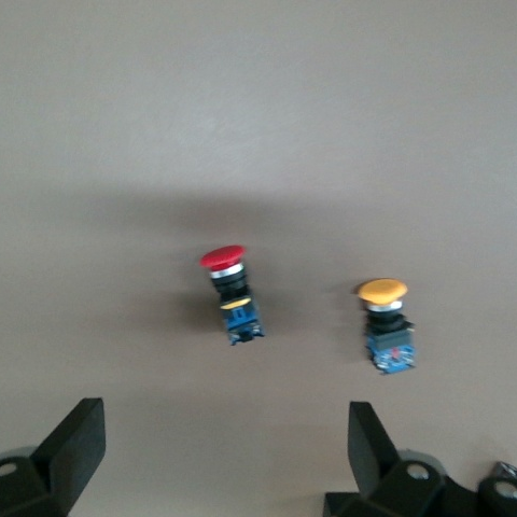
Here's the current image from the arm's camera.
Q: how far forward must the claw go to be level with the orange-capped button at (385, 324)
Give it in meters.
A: 0.198 meters
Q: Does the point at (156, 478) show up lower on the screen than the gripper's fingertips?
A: Yes
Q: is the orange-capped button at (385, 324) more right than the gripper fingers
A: Yes
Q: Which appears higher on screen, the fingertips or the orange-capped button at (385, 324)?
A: The orange-capped button at (385, 324)
